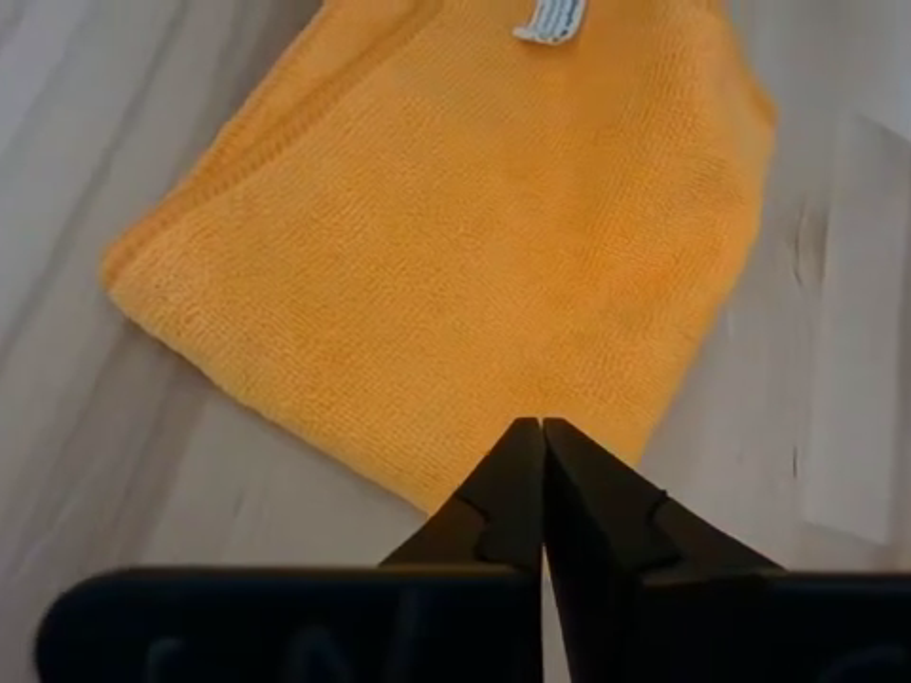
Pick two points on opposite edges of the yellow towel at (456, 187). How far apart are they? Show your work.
True size ≈ 16.3 cm
Opposite edges: (270, 75), (703, 335)
Size in the image = sqrt((703 - 270)^2 + (335 - 75)^2) = 505 px
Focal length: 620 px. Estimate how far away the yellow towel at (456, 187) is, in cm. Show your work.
Distance = focal length * true size / size in the image = 620 * 16.3 / 505 = 20.0 cm
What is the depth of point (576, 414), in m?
0.19
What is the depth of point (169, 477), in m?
0.16
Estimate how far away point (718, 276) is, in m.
0.21
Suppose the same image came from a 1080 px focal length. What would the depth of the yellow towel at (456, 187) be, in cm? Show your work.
Distance = focal length * true size / size in the image = 1080 * 16.3 / 505 = 34.9 cm
